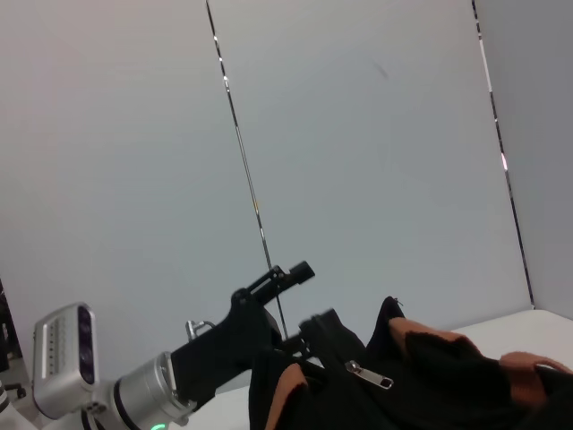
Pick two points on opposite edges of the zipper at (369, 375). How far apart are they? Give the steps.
True size ~ 3.3 cm
Edge pixels: (345, 363), (391, 386)
Apparent size = sqrt((391 - 345)**2 + (386 - 363)**2) = 51 px
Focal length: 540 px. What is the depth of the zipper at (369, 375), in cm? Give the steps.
Depth = focal length * true size / apparent size = 540 * 3.3 / 51 = 34.9 cm
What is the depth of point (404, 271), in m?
0.858
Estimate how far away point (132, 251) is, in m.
0.818
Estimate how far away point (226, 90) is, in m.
0.810
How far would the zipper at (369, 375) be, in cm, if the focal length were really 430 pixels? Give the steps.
Depth = focal length * true size / apparent size = 430 * 3.3 / 51 = 27.8 cm
